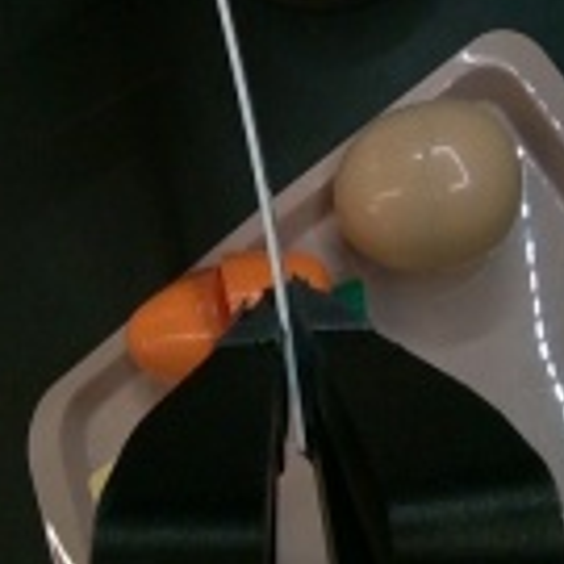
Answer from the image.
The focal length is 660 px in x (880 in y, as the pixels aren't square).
what depth is pixel 557,43 at
around 23.0 cm

Point to the egg.
428,190

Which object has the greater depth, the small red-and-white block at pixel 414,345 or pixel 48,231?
This photo doesn't show any small red-and-white block.

What's the camera depth reading for pixel 532,227?
around 22.5 cm

